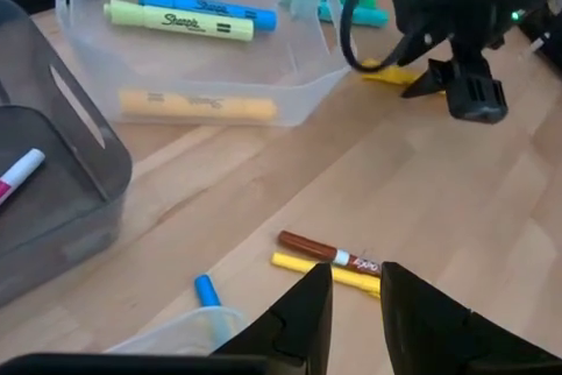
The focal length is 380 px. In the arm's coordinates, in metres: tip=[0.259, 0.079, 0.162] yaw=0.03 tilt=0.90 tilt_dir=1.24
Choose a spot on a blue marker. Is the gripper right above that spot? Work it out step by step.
Blue marker: at (379, 19)
Spot straight below the gripper: (219, 349)
Error right in the picture ≈ 0.136 m
Error up in the picture ≈ 0.365 m
Picture right, in the arm's axes = (cos(yaw), sin(yaw)) = (cos(0.03), sin(0.03)) = (1.000, 0.030)
Picture up, in the arm's axes = (-sin(yaw), cos(yaw)) = (-0.030, 1.000)
Move = error right × picture right + error up × picture up = 0.136 × (1.000, 0.030) + 0.365 × (-0.030, 1.000) = (0.125, 0.369) m
Target = tip + move = (0.259, 0.079) + (0.125, 0.369) = (0.384, 0.448) m
Length of the move = √(0.125² + 0.369²) = 0.390 m
Lined up (within 0.02 m)? 0.390 ≥ 0.02, so no
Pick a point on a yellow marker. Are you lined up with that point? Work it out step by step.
Yellow marker: at (141, 104)
Spot straight below the gripper: (219, 349)
Error right in the picture ≈ -0.081 m
Error up in the picture ≈ 0.164 m
Picture right, in the arm's axes = (cos(yaw), sin(yaw)) = (cos(0.03), sin(0.03)) = (1.000, 0.030)
Picture up, in the arm's axes = (-sin(yaw), cos(yaw)) = (-0.030, 1.000)
Move = error right × picture right + error up × picture up = -0.081 × (1.000, 0.030) + 0.164 × (-0.030, 1.000) = (-0.086, 0.162) m
Target = tip + move = (0.259, 0.079) + (-0.086, 0.162) = (0.173, 0.241) m
Length of the move = √((-0.086)² + 0.162²) = 0.183 m
Lined up (within 0.02 m)? 0.183 ≥ 0.02, so no
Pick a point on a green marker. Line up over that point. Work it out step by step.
Green marker: at (185, 23)
Spot straight below the gripper: (219, 349)
Error right in the picture ≈ -0.064 m
Error up in the picture ≈ 0.256 m
Picture right, in the arm's axes = (cos(yaw), sin(yaw)) = (cos(0.03), sin(0.03)) = (1.000, 0.030)
Picture up, in the arm's axes = (-sin(yaw), cos(yaw)) = (-0.030, 1.000)
Move = error right × picture right + error up × picture up = -0.064 × (1.000, 0.030) + 0.256 × (-0.030, 1.000) = (-0.072, 0.254) m
Target = tip + move = (0.259, 0.079) + (-0.072, 0.254) = (0.187, 0.333) m
Length of the move = √((-0.072)² + 0.254²) = 0.264 m
Lined up before the move (within 0.02 m)? 0.264 ≥ 0.02, so no
